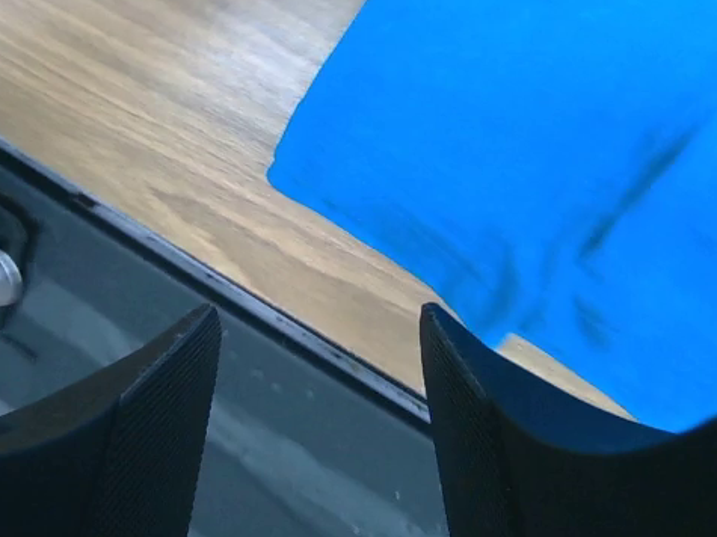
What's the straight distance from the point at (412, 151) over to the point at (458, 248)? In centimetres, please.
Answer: ~3.6 centimetres
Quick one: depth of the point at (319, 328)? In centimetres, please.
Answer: 23.6 centimetres or so.
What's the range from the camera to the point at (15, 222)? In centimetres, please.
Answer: 25.2 centimetres, roughly.
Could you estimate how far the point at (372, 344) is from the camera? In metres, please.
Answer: Close to 0.233 metres.
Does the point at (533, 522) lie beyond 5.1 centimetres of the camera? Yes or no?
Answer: Yes
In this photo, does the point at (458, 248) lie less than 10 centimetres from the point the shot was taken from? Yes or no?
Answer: No
